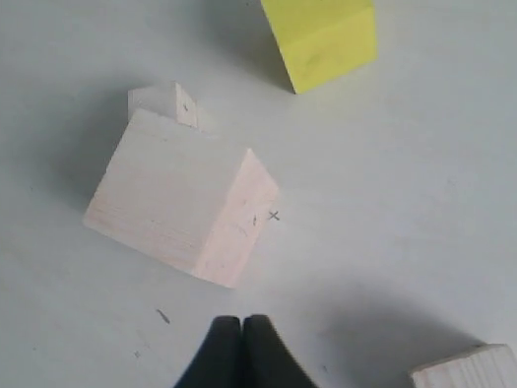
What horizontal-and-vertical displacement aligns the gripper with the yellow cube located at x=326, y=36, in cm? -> right 5.7 cm; up 7.3 cm
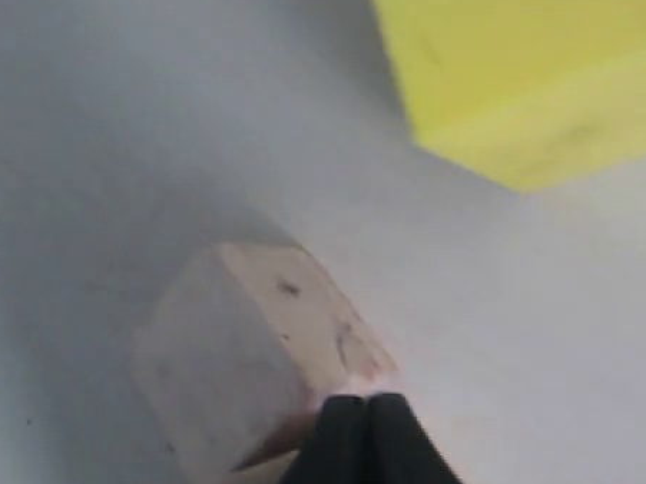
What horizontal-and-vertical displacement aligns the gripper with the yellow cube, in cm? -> right 2.5 cm; up 6.4 cm
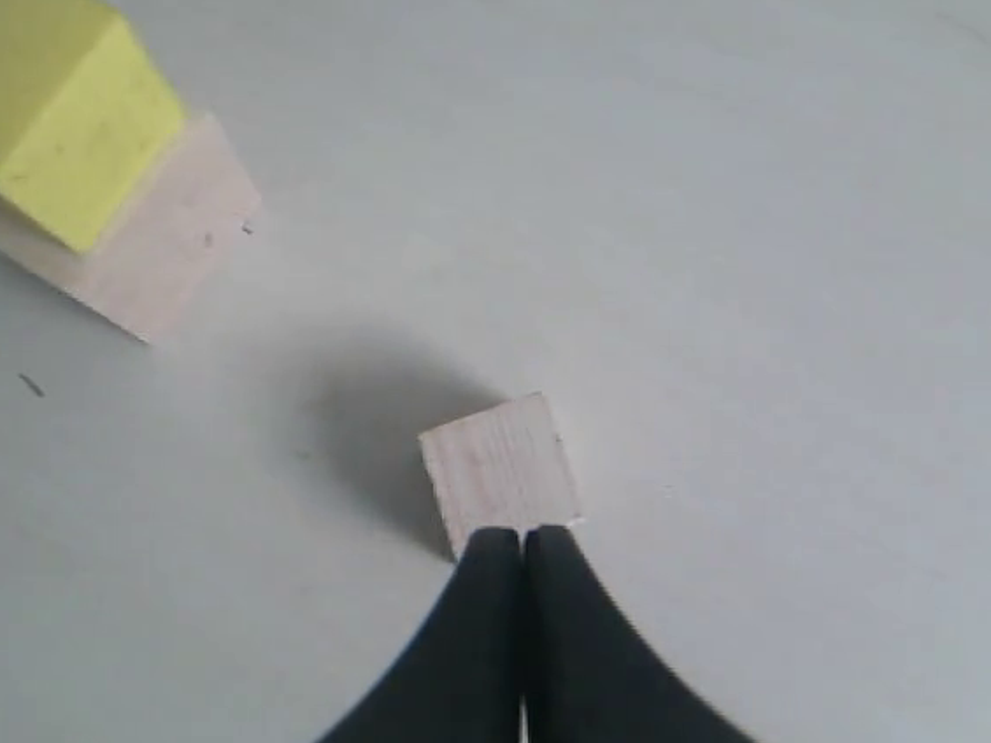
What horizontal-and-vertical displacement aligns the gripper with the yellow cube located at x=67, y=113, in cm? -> left 12.6 cm; up 5.1 cm
